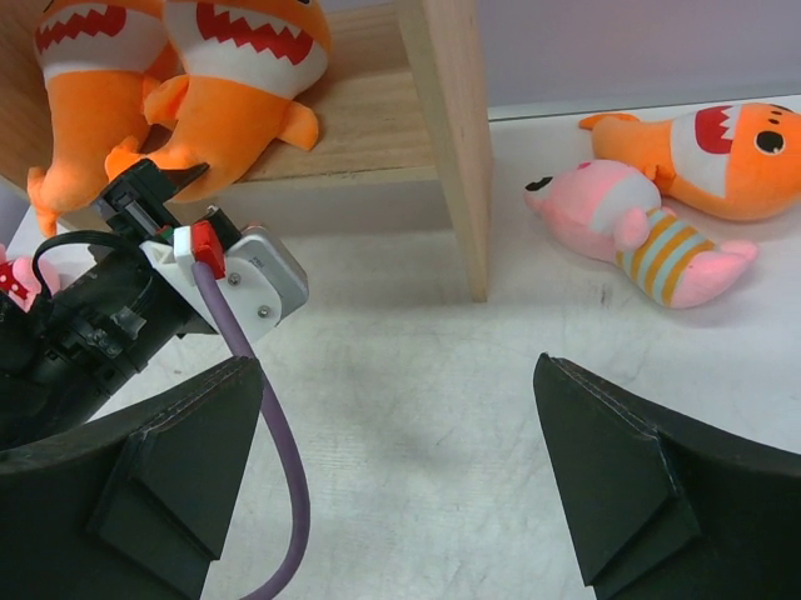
The correct sideways move for the gripper to avoid the orange fish toy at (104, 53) is to the right.
The position of the striped doll at (602, 209), relative to the orange fish toy at (104, 53) in the camera's left/right, up/down and forward/back directions, is 42 centimeters right, 11 centimeters down and 6 centimeters forward.
